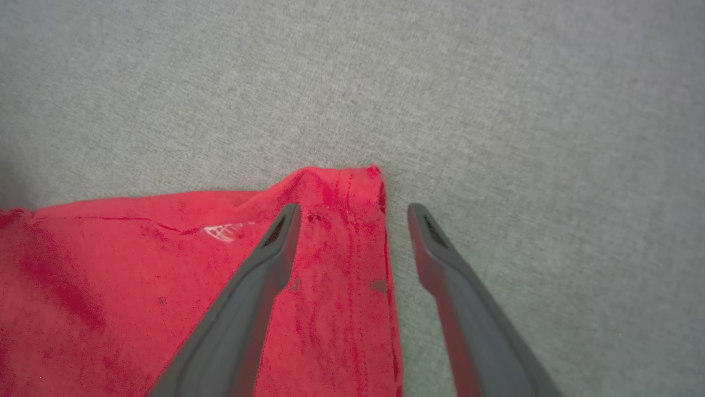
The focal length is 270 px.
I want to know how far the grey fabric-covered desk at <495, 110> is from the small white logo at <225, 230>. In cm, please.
Looks like 14.4 cm.
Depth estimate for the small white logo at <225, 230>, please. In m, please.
The camera is 0.130 m from the small white logo at <225, 230>.
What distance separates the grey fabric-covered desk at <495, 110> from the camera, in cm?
13.1 cm from the camera.
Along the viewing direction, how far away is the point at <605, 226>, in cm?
Depth: 11.9 cm.
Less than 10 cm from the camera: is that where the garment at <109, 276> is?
no
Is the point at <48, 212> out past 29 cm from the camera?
no
